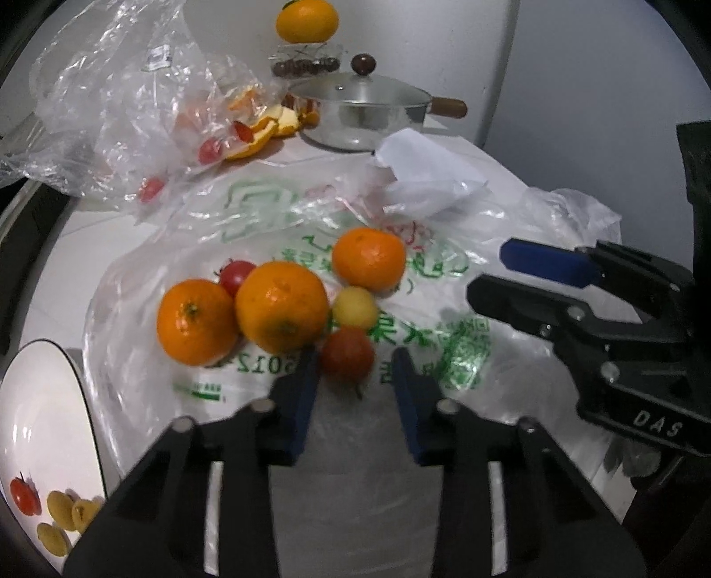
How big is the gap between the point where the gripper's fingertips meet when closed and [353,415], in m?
0.03

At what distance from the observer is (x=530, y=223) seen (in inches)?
6.32

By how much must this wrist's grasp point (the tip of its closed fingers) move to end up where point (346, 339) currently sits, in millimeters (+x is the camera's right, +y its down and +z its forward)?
(-3, -12, -14)

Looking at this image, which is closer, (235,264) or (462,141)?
(235,264)

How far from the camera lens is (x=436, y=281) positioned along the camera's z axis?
0.556 ft

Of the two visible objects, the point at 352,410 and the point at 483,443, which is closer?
the point at 483,443

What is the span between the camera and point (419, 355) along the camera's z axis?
13.9 cm

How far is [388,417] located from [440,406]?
2.09 inches

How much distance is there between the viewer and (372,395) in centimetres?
12.7

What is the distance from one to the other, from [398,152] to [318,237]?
6.7 cm

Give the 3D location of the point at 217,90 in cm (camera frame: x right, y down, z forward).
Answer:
(-13.8, -19.9, 19.6)

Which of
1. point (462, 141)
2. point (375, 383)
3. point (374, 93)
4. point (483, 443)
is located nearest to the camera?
point (483, 443)

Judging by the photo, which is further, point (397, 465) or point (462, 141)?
point (462, 141)

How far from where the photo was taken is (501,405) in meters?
0.12

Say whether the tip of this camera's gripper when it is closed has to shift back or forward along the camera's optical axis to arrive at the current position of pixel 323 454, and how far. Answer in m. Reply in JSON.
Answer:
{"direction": "back", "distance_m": 0.023}

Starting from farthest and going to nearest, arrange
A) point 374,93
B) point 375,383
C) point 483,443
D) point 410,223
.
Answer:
point 374,93
point 410,223
point 375,383
point 483,443

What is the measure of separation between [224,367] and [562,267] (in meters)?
0.18

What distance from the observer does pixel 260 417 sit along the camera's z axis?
70 millimetres

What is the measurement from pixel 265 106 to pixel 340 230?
0.910 ft

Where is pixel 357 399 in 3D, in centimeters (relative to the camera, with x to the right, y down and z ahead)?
(0.2, 5.5, 12.5)

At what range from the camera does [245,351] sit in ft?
0.44

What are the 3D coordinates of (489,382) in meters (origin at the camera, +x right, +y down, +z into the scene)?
(0.072, 0.051, 0.126)

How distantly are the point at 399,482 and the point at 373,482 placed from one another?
0.038 ft

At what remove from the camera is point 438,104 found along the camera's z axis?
276 millimetres

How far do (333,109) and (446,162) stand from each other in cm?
15.0

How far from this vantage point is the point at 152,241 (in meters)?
0.11

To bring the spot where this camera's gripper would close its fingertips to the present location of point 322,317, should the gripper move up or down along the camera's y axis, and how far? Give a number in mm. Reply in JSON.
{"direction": "up", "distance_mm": 21}
